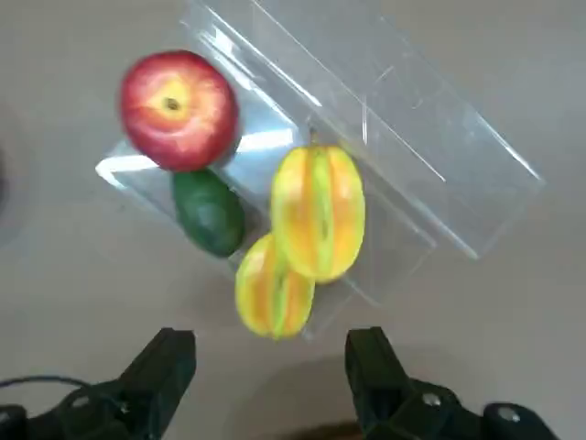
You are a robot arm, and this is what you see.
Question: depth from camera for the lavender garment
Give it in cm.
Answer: No lavender garment in view, so I can't say.

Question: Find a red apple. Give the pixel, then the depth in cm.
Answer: (179, 110), 22.0 centimetres

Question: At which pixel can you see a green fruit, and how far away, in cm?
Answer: (210, 209), 30.7 centimetres

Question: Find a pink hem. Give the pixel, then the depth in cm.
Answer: There isn't a pink hem in this view.

